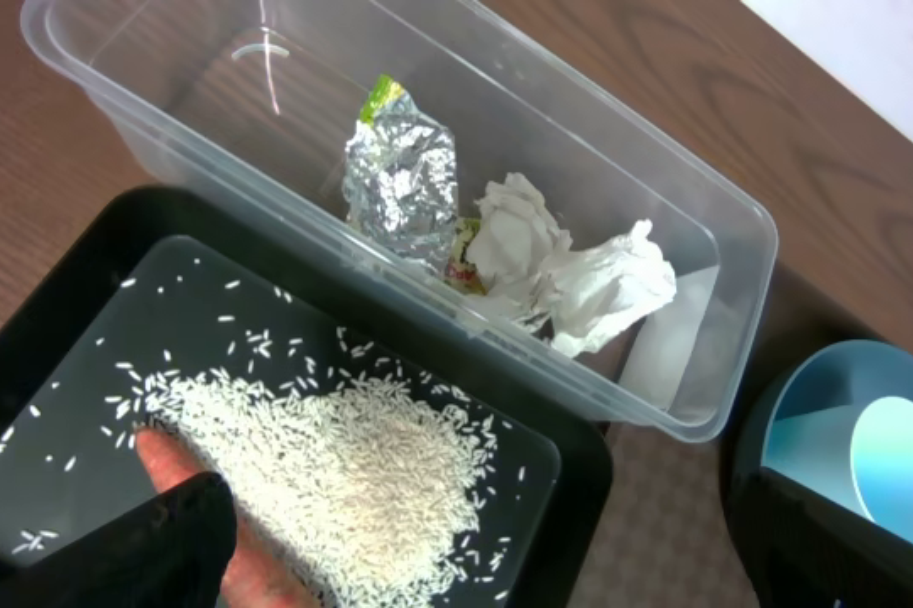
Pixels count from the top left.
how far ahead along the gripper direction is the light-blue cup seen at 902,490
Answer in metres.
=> 0.158 metres
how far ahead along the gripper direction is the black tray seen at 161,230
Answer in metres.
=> 0.185 metres
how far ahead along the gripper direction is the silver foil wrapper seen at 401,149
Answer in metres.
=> 0.221 metres
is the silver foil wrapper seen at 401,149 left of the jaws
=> yep
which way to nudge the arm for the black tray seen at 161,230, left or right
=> left
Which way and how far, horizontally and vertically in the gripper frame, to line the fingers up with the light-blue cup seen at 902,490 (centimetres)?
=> 23.7 centimetres to the right and 15.5 centimetres down
